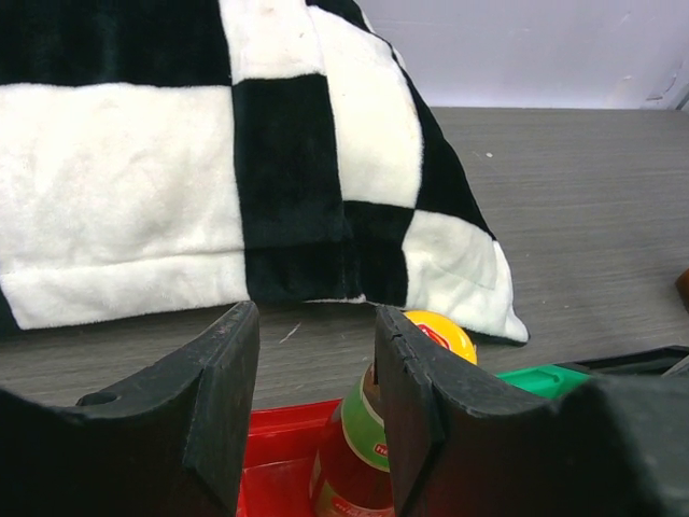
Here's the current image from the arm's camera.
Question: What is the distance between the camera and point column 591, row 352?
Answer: Around 40.6 cm.

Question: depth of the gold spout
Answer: No gold spout in view, so I can't say.

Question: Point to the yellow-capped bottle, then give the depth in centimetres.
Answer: column 347, row 452, 19.9 cm

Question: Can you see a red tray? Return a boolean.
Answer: True

